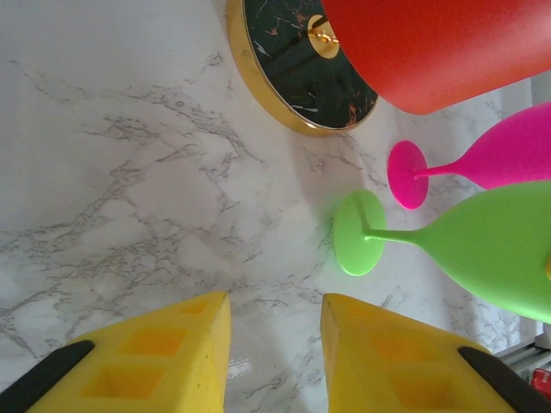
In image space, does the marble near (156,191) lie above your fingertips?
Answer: yes
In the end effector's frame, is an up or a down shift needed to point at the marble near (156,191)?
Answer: down
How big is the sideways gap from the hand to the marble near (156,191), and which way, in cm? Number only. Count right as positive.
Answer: -7.5
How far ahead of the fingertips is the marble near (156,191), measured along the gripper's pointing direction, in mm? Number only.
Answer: 112
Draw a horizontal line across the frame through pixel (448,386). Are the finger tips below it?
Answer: no
